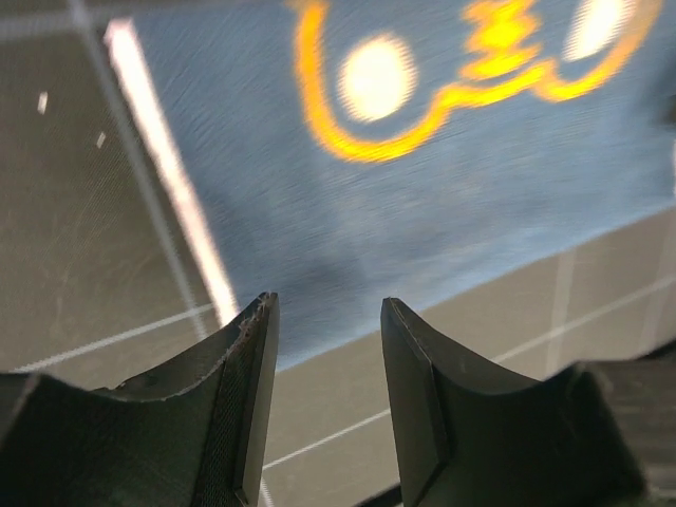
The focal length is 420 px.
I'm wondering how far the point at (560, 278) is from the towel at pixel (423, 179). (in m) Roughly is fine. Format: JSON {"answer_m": 0.15}
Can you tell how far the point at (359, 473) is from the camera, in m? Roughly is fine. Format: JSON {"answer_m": 0.26}
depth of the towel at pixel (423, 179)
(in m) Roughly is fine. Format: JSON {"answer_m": 0.17}
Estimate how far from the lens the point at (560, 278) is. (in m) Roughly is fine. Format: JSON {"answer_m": 0.26}
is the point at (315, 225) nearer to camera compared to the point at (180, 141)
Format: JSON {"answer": false}
